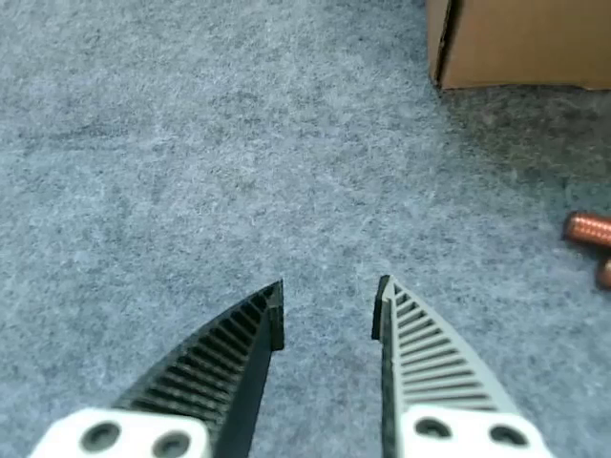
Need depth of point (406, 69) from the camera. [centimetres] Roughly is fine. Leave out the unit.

16

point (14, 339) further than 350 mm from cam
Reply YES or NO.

NO.

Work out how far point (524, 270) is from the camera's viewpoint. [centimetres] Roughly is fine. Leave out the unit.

14

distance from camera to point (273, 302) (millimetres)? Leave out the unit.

113

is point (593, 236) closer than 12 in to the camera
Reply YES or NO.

YES.

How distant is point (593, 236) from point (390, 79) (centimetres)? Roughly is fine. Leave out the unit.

9

